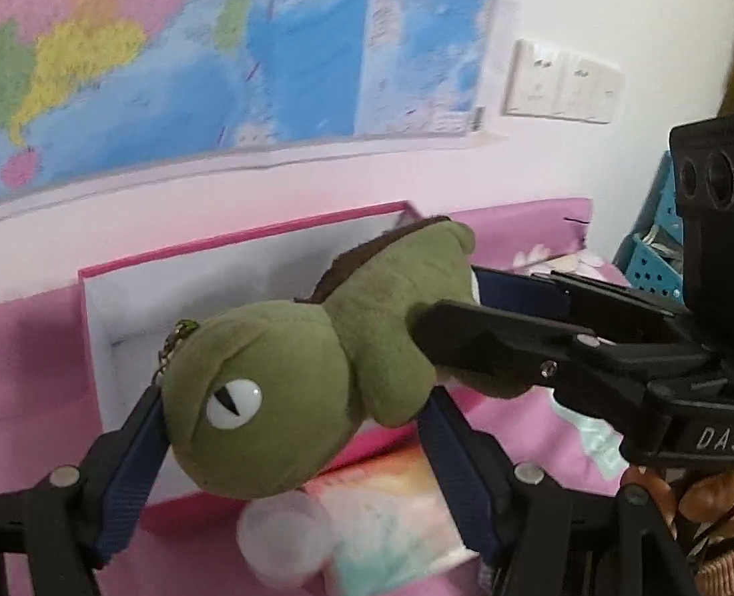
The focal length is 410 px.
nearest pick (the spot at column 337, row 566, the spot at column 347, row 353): the spot at column 347, row 353
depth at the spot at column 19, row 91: 7 in
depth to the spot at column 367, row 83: 12 in
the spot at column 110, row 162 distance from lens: 10 in
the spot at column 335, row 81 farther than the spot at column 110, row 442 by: 8 in
